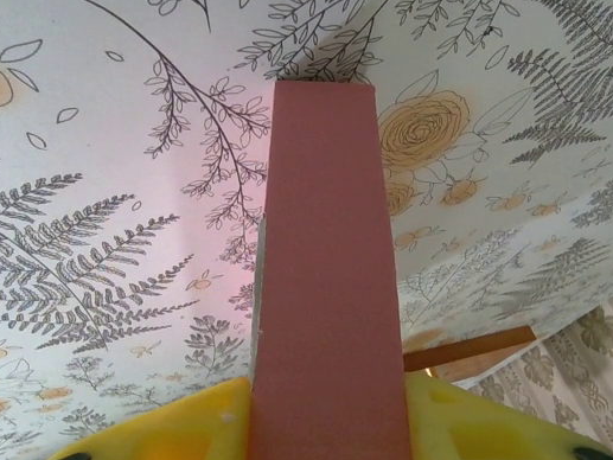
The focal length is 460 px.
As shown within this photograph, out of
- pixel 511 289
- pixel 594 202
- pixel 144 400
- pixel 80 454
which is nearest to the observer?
pixel 80 454

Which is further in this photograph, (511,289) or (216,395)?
(511,289)

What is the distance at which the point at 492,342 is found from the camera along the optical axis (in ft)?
1.598

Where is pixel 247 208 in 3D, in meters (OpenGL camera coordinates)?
(-0.022, 0.008, -0.175)

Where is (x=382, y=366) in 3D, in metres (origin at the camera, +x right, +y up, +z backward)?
(0.014, -0.024, -0.082)

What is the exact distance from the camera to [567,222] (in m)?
0.284

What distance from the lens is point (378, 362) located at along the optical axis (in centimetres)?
8.3

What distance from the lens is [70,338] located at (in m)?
0.222

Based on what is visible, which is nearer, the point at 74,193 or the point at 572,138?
the point at 74,193

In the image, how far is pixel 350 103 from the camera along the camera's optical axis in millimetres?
120

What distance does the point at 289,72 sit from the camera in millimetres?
128

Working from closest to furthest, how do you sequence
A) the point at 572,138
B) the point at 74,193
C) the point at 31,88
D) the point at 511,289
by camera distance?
the point at 31,88
the point at 74,193
the point at 572,138
the point at 511,289

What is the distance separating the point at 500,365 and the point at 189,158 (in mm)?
693

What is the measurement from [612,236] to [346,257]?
32.5cm

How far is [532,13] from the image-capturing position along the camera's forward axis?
0.438 feet

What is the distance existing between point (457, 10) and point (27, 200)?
0.448 ft

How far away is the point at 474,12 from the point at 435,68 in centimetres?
1.9

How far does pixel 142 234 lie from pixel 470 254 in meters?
0.195

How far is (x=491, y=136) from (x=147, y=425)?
0.531 feet

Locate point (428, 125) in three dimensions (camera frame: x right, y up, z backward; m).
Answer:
(0.044, 0.038, -0.164)

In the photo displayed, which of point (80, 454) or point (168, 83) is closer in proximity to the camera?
point (80, 454)

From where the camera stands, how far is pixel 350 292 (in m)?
0.090

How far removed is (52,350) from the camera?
0.227 metres
